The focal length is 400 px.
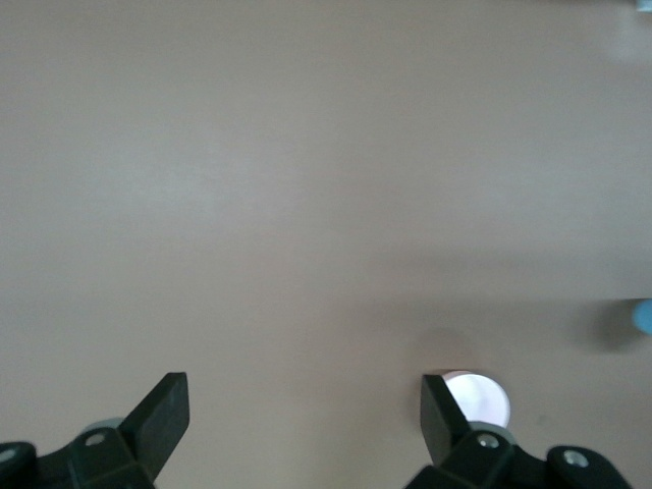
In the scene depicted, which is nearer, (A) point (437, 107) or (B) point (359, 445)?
(A) point (437, 107)

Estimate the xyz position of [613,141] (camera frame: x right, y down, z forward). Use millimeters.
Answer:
(441, -167, 606)

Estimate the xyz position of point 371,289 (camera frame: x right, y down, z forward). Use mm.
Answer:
(66, 64, 620)

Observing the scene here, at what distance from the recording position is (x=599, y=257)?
0.620 m

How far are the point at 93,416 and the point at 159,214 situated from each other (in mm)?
345

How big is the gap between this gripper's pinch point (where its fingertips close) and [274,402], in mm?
509

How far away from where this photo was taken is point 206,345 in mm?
624

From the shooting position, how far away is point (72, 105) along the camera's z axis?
0.593 meters

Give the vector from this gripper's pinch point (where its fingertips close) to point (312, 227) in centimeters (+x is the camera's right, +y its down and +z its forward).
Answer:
(-1.6, -9.5, 44.7)

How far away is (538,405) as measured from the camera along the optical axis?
63.8 centimetres

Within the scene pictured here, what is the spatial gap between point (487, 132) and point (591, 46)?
0.663 feet

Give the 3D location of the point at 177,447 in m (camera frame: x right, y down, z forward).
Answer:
(-0.246, 0.324, 0.637)

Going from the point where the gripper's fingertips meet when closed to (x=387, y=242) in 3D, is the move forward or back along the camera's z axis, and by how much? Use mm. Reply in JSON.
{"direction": "forward", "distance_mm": 450}

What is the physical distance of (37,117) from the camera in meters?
0.594

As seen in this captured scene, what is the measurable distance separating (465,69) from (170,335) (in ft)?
2.014

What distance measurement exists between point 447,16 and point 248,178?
1.271ft

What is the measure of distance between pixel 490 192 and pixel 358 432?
0.437 meters

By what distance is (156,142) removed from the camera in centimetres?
59.9

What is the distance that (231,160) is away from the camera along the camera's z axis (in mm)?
602

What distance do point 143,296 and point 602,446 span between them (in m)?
0.783

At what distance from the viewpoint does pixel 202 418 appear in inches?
24.93

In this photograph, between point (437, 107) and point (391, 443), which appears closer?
point (437, 107)

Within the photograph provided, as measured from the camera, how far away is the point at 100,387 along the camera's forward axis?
628 millimetres

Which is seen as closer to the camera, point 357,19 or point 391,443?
point 357,19

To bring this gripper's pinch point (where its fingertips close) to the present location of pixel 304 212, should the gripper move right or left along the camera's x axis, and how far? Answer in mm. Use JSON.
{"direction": "left", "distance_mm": 28}
